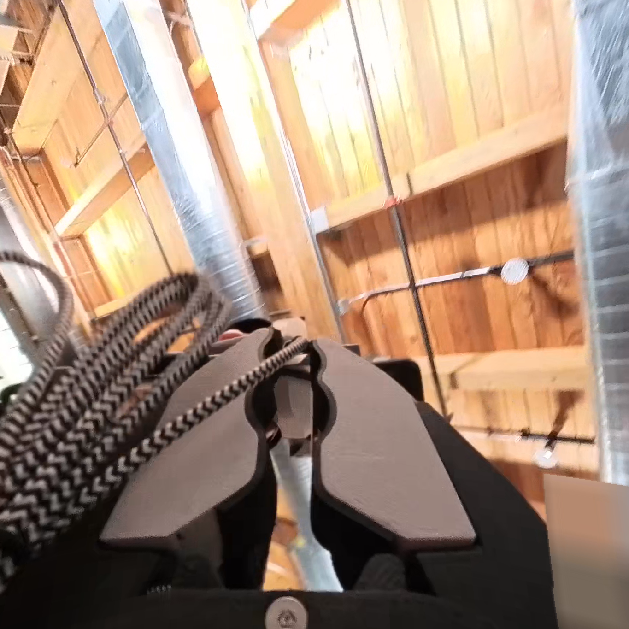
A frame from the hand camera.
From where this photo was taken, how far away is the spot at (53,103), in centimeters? about 473.9 centimeters
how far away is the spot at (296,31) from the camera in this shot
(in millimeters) about 2713 millimeters
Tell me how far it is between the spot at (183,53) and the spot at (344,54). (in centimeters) about 159.2 centimeters
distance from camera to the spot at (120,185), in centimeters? about 437.7 centimeters
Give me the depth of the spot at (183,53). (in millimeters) about 3393 millimeters
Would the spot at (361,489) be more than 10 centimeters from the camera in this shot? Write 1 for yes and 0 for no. 0
